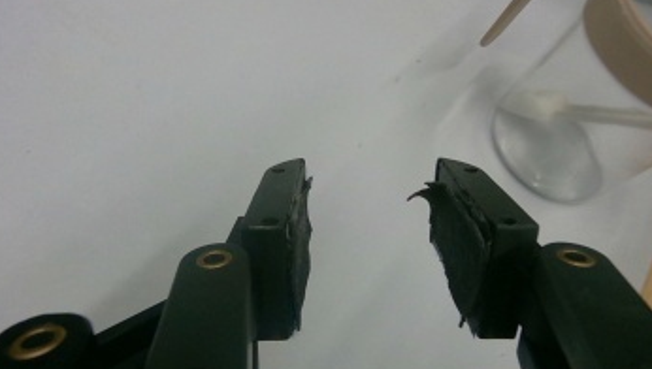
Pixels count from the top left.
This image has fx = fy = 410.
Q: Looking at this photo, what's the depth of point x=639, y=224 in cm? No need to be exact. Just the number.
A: 23
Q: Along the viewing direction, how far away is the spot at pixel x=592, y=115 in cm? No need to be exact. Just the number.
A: 18
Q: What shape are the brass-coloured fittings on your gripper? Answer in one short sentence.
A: They are round rings.
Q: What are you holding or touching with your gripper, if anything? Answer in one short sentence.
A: Your gripper is open and isn't holding or touching anything.
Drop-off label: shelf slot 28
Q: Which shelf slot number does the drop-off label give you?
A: Slot 28
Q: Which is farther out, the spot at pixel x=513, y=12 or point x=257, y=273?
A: spot at pixel x=513, y=12
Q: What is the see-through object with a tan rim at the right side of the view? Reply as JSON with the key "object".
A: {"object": "clear container"}
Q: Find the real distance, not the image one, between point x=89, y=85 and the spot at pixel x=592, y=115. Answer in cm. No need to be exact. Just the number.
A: 23
